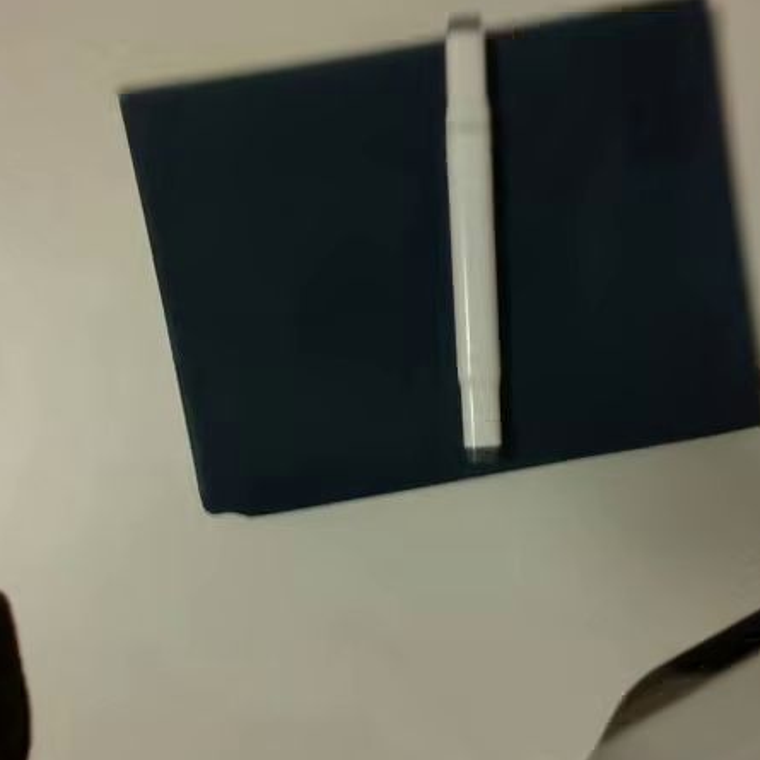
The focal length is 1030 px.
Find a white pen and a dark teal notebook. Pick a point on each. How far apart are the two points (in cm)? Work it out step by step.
White pen: at (465, 45), depth ≈ 37.4 cm
Dark teal notebook: at (294, 197), depth ≈ 37.9 cm
Gap in the image plane ≈ 8.2 cm
Depth gap = 37.9 − 37.4 = 0.5 cm
Straight-line distance = √(gap in the image plane² + depth gap²) = √(8.2² + 0.5²) = 8.2 cm
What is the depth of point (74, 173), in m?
0.381
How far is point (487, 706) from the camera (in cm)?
39.5
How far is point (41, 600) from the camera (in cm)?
39.1
